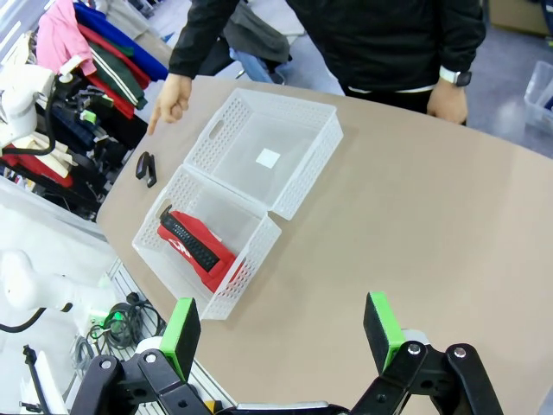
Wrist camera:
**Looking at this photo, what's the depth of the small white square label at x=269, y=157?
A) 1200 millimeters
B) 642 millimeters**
B) 642 millimeters

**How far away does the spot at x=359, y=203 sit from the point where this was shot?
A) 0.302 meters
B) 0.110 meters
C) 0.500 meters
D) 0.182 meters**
C) 0.500 meters

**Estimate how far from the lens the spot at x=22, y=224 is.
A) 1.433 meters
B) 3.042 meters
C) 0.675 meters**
A) 1.433 meters

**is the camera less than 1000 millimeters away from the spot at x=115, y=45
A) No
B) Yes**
A) No

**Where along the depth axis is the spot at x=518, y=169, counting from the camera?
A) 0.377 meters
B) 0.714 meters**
A) 0.377 meters

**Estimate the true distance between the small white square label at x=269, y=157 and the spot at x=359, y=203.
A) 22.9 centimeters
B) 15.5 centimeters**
A) 22.9 centimeters

